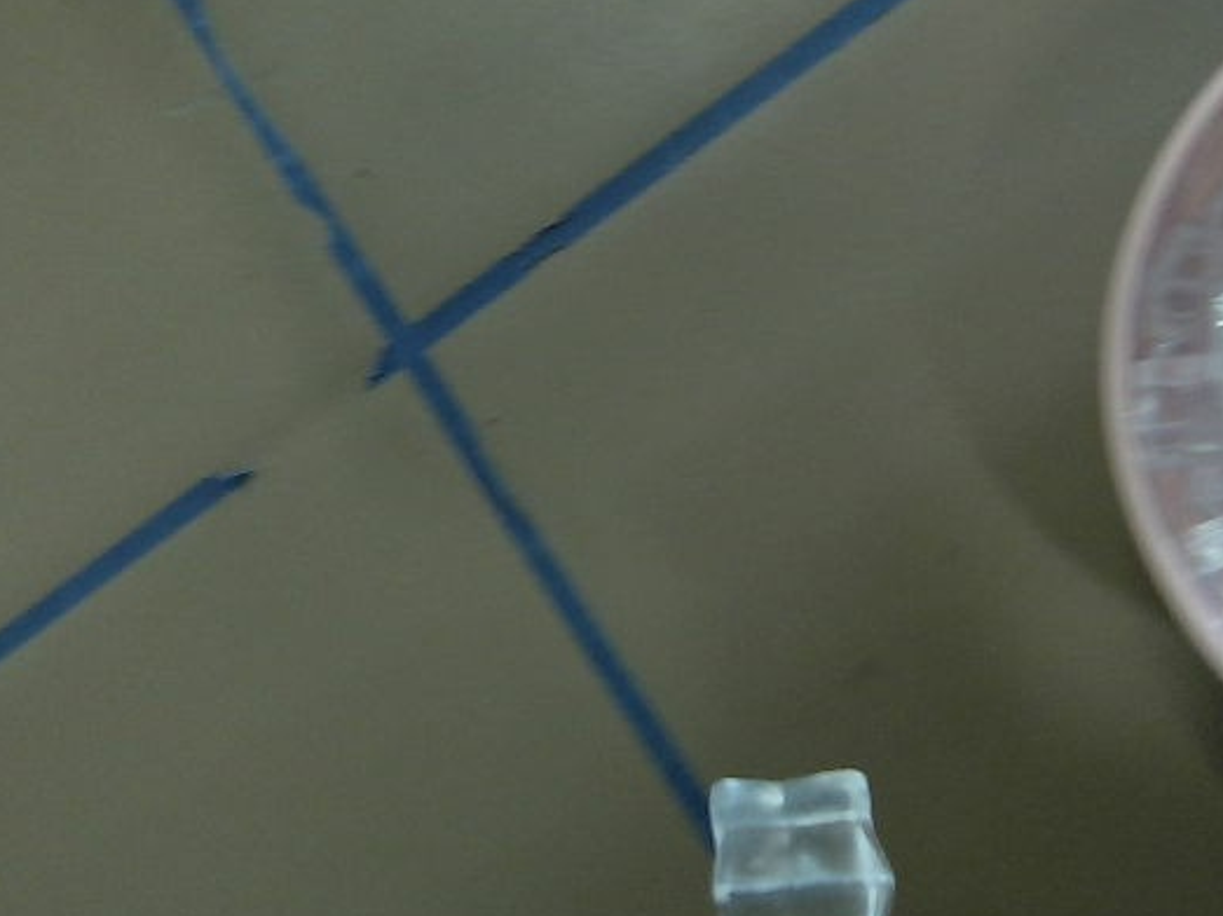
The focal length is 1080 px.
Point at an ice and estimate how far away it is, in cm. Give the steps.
Position in the image: (804, 884)
Opposite edges: (713, 881), (891, 876)
Span in the image = √((891 - 713)² + (881 - 876)²) = 178 px
Actual span ≈ 2.4 cm
Depth = focal length × actual span / span in the image = 1080 × 2.4 / 178 = 14.6 cm
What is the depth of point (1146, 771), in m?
0.324
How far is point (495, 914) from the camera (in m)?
0.363
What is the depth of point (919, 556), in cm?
33.6
